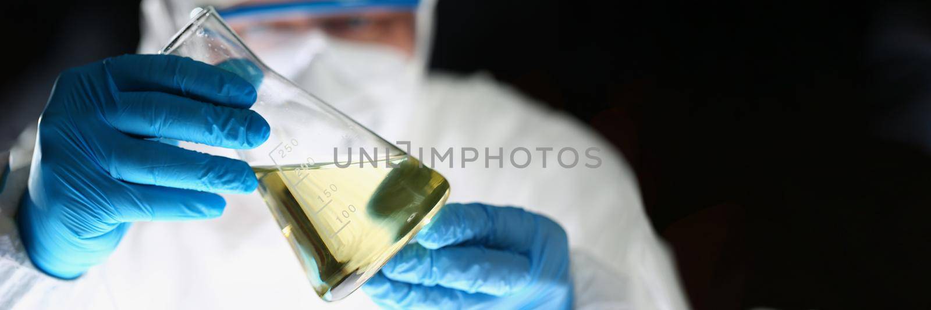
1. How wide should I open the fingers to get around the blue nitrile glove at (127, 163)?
9 cm.
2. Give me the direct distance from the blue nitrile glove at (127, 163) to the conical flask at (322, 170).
11 cm.
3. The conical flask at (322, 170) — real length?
14 cm.
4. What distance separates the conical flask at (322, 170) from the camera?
30 cm.
